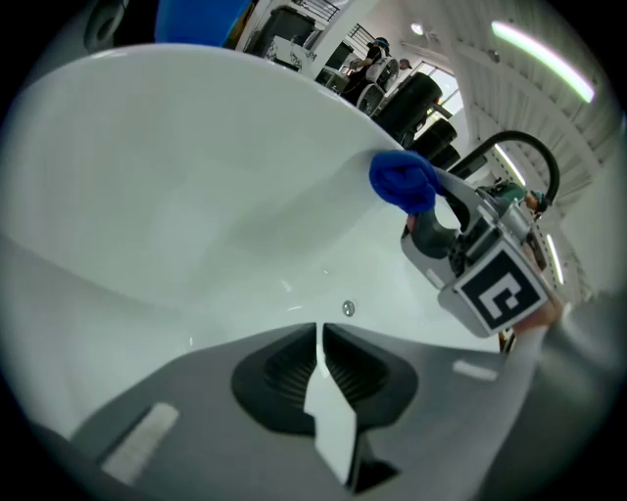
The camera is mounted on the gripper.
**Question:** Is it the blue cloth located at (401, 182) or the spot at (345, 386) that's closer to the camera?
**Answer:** the spot at (345, 386)

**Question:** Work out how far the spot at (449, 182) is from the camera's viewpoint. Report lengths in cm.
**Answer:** approx. 11.4 centimeters

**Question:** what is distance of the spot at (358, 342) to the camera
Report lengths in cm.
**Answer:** approx. 7.3 centimeters

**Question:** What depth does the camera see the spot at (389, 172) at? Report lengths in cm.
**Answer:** approx. 11.3 centimeters

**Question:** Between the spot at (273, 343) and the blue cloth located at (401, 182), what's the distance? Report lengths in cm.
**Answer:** approx. 15.0 centimeters

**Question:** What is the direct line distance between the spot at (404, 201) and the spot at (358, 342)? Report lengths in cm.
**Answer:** approx. 12.7 centimeters

